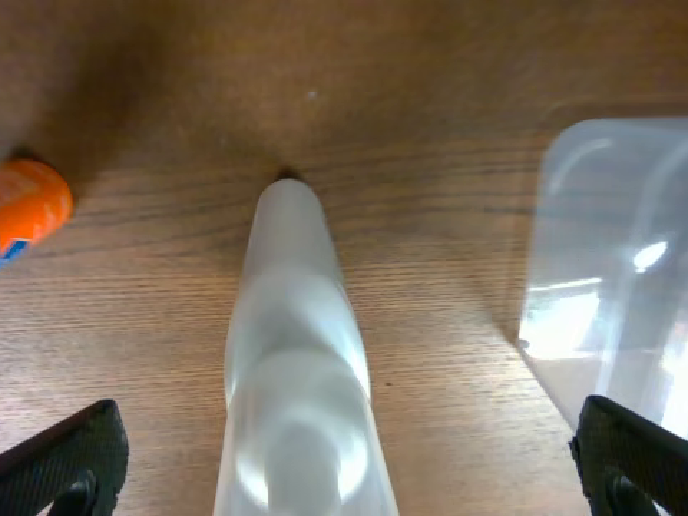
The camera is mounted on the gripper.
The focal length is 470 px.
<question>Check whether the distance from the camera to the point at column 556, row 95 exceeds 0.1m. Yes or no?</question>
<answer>yes</answer>
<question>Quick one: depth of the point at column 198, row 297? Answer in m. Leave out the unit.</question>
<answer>0.20</answer>
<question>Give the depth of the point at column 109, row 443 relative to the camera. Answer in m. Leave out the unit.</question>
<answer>0.09</answer>
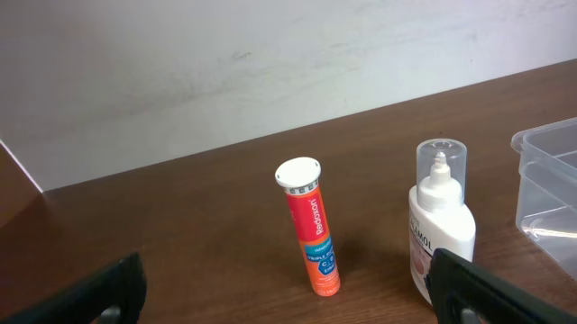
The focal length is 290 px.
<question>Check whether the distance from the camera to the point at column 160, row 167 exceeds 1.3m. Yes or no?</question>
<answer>no</answer>
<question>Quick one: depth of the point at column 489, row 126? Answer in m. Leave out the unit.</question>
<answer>0.46</answer>
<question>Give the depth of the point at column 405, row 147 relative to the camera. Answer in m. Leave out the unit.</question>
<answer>0.46</answer>
